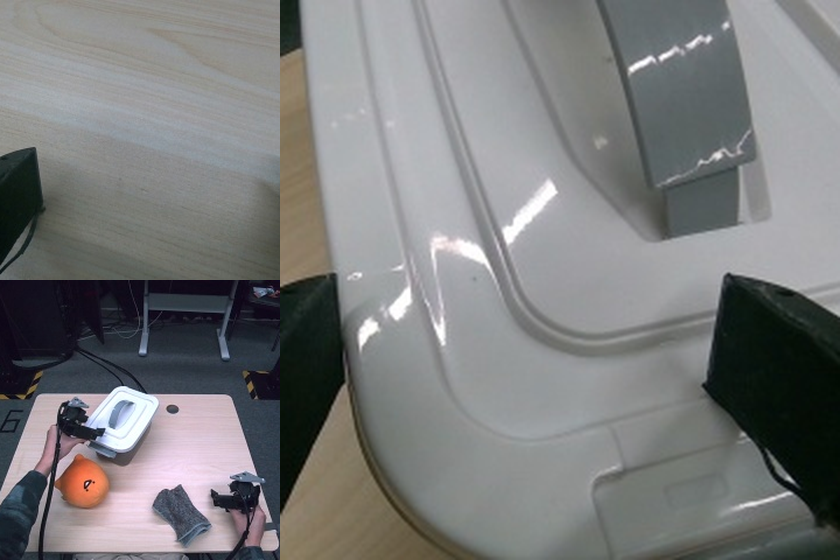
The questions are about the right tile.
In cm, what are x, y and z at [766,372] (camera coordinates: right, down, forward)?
(3.4, 1.5, 9.0)

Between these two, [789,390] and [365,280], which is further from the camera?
[365,280]

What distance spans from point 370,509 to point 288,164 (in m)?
0.196

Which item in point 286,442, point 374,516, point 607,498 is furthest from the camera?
point 374,516

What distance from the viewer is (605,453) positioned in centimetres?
9.5

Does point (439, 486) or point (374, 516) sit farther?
point (374, 516)

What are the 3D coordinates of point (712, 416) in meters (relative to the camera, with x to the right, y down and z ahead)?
(0.029, 0.026, 0.103)

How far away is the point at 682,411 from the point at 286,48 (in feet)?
4.808

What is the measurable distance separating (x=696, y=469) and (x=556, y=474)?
2.5 centimetres

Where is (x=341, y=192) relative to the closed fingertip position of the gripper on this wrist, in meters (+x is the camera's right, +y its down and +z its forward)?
(-0.050, -0.029, 0.012)

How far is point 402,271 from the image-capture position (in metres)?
0.110

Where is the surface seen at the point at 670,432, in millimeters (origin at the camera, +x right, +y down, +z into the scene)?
(20, 29, 100)

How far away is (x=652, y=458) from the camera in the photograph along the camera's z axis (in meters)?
0.096

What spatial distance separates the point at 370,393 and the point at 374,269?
31 millimetres

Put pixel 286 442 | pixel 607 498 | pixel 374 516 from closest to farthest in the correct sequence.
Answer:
pixel 286 442, pixel 607 498, pixel 374 516

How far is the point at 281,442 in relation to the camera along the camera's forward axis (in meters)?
0.069

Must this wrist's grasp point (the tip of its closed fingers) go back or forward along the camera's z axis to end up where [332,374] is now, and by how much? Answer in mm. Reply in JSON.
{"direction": "back", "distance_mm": 23}

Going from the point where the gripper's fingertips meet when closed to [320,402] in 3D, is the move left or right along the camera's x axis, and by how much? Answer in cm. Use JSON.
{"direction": "left", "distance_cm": 3.5}

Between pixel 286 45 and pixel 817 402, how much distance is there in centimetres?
149.3

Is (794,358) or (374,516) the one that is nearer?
(794,358)

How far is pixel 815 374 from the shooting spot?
0.262 feet

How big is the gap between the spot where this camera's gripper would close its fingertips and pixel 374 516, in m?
0.142

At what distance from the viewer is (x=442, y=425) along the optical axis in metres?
0.091

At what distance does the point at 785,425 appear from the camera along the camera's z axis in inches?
3.40

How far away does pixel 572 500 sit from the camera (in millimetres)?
89

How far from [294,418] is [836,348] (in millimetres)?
80

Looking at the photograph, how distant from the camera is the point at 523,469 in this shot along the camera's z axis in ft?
0.296
